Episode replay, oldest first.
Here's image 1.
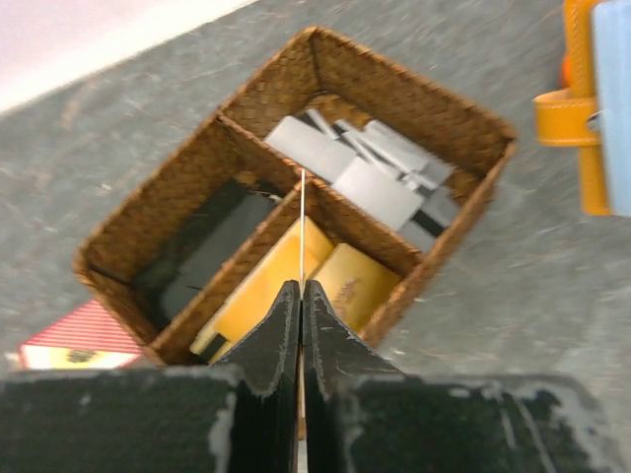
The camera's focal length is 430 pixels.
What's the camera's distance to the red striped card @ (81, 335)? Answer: 0.33 m.
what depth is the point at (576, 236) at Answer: 0.32 m.
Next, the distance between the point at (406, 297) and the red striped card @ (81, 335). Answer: 0.25 m.
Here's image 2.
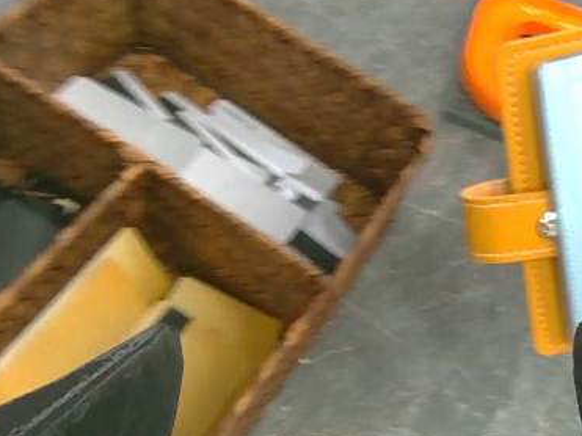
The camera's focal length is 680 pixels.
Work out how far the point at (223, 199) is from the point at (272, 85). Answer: 0.07 m.
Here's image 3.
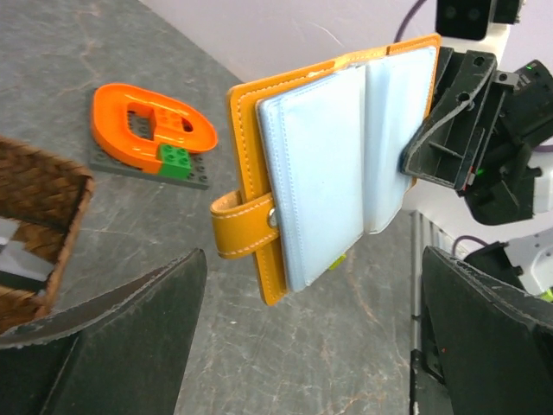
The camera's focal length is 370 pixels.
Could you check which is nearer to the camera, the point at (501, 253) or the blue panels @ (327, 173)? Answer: The blue panels @ (327, 173).
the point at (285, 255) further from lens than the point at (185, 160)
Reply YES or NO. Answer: NO.
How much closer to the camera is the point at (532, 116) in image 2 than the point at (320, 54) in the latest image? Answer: 0.52 m.
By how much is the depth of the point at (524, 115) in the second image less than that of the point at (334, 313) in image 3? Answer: 0.25 m.
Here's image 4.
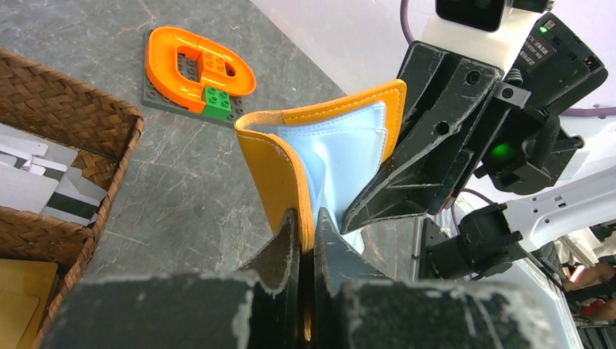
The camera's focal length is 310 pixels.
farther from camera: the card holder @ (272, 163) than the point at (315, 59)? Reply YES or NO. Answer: NO.
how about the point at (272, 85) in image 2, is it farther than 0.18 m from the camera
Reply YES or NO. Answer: YES.
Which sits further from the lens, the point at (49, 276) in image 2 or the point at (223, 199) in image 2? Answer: The point at (223, 199) in image 2.
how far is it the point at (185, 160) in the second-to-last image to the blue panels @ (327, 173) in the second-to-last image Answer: 0.29 m.
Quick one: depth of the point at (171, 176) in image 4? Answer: 0.32 m.
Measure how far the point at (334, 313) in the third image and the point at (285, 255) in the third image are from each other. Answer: 0.30 m.
